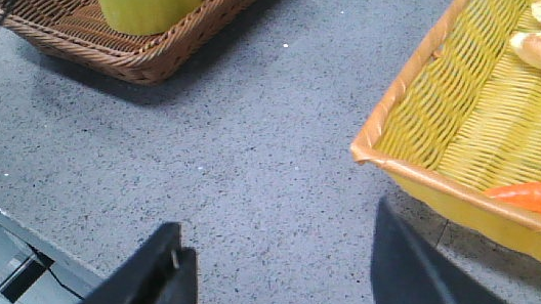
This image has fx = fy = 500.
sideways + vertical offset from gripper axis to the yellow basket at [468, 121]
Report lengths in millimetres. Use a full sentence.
To center the yellow basket at [468, 121] on the tool axis, the gripper moves 155 mm right and 76 mm down.
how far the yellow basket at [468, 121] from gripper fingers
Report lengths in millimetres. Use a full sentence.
The straight-line distance between the gripper tips and the yellow basket at [468, 121] is 334 mm.
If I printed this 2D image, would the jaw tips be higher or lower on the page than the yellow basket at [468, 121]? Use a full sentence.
In the 2D image, the jaw tips appear lower than the yellow basket at [468, 121].
